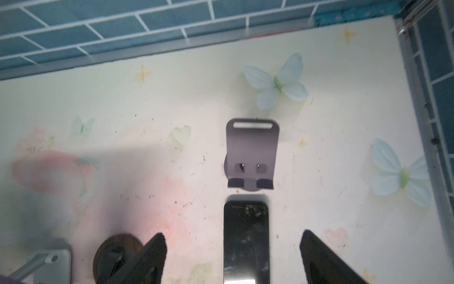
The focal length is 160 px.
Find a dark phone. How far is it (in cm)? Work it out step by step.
Position in the image: (246, 231)
Endpoints: (223, 242), (268, 242)
Size in pixels = 268 - 223 = 45 px
Actual size: about 7.1 cm
Depth = focal length * actual size / size in pixels = 160 * 7.1 / 45 = 25.2 cm
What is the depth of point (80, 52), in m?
0.344
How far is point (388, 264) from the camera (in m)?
0.242
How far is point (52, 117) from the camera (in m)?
0.317
